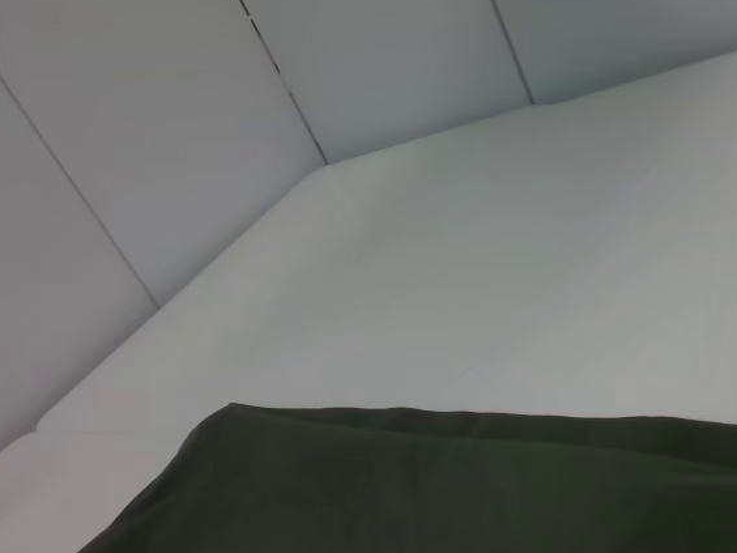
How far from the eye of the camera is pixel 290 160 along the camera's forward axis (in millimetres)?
1197

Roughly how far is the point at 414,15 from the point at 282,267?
0.362m

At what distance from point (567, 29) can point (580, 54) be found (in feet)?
0.105

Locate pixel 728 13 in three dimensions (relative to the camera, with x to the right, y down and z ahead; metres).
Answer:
(0.361, -0.264, 0.805)

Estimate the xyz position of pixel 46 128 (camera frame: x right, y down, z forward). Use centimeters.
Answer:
(-36.8, -16.9, 91.8)

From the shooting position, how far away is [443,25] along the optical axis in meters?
0.984

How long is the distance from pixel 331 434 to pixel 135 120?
60.8cm

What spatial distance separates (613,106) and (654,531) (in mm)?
592

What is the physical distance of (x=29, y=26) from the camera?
912 mm

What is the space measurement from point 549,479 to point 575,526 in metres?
0.039

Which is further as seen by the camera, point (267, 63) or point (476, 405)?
point (267, 63)

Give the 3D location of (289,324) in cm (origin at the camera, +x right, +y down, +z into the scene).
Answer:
(-7.6, 4.7, 75.9)

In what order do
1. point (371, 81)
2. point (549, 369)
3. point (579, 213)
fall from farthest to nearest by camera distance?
point (371, 81)
point (579, 213)
point (549, 369)

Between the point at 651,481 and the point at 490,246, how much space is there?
0.343 metres

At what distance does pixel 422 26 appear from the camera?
1002 millimetres

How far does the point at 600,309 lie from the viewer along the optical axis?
53.1 centimetres

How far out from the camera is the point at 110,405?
800 millimetres

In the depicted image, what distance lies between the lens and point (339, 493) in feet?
1.609

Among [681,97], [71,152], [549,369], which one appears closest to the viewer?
[549,369]

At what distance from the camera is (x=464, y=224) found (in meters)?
0.769

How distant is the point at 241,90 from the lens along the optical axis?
1.132 meters

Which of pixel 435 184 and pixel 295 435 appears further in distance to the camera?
pixel 435 184

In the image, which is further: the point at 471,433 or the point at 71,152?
the point at 71,152
